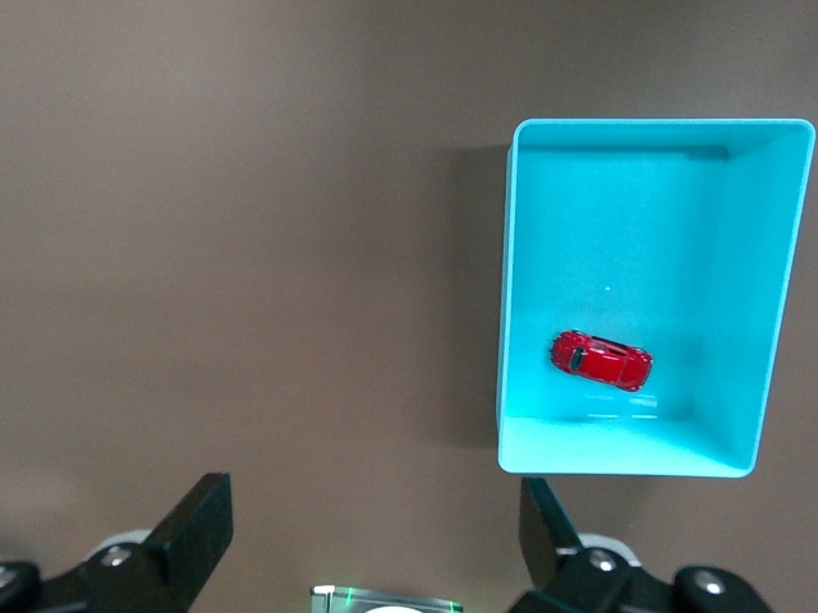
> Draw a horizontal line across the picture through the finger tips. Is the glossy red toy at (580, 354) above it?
yes
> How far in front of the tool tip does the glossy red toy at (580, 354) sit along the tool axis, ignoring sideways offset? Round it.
34 cm
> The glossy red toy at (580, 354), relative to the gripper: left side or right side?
right
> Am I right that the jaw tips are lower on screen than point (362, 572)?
no
